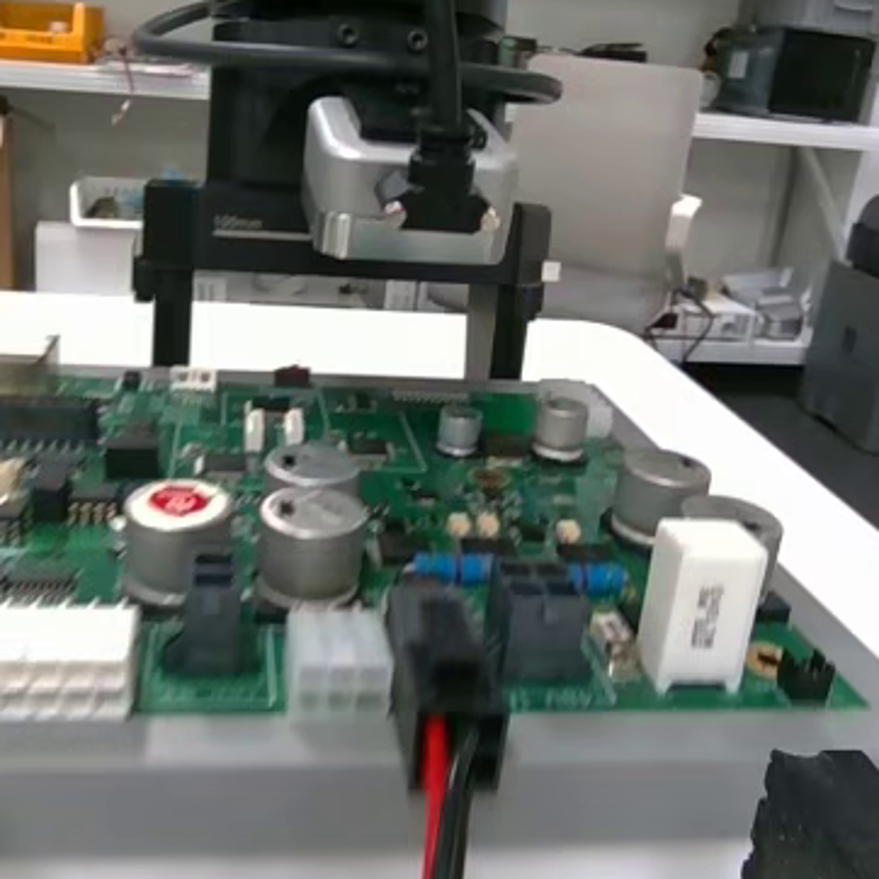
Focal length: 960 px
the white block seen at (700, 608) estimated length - 1.0 in
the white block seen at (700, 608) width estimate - 0.6 in
